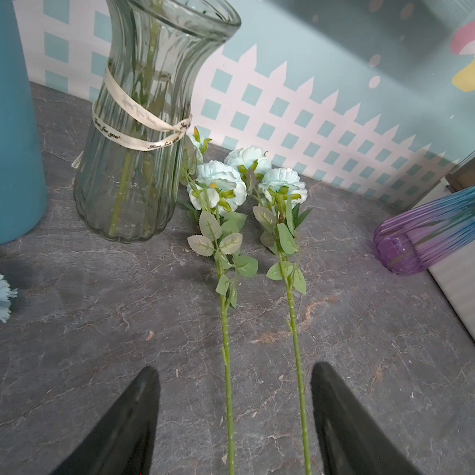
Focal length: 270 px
Query: To get my fingers lined up with the cream ribbon at (136, 111), which way and how far do I move sideways? (in cm)
Result: left: 6.9
Query: As the gripper's camera sees it, which way, up or down, to aim at the cream ribbon at (136, 111)?
Result: up
